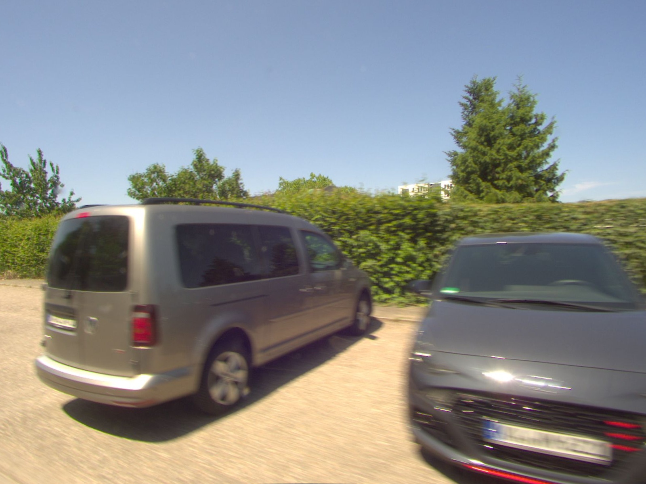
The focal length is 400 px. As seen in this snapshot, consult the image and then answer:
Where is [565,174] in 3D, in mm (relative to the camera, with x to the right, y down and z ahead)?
(13481, -3609, 22827)

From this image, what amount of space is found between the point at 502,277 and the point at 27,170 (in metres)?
25.6

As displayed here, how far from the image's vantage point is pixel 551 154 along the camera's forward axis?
2295 centimetres

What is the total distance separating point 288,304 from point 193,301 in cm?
129

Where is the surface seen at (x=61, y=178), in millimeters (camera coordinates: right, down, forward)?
(-15069, -3532, 22205)

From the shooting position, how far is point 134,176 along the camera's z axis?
14.4 meters

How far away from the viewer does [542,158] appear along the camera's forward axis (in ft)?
75.5

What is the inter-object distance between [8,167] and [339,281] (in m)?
24.4

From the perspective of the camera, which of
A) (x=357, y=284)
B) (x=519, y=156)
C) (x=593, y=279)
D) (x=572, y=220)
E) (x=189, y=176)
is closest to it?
(x=593, y=279)

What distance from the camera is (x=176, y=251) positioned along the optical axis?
10.1 ft

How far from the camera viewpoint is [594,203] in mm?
7480

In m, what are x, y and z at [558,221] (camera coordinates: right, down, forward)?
(4.20, -0.35, 7.32)

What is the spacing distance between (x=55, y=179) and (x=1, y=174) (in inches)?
100

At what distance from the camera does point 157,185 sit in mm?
14837

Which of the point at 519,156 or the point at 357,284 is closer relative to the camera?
the point at 357,284

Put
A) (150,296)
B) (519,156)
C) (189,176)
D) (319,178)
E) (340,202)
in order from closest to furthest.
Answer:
1. (150,296)
2. (340,202)
3. (189,176)
4. (519,156)
5. (319,178)

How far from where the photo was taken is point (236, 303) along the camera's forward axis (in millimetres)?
3514

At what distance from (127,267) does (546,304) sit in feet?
9.85

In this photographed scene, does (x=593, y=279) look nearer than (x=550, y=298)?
No

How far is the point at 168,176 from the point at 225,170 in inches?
106

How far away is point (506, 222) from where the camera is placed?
787cm

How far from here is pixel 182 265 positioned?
3180 mm

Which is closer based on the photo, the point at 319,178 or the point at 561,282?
the point at 561,282
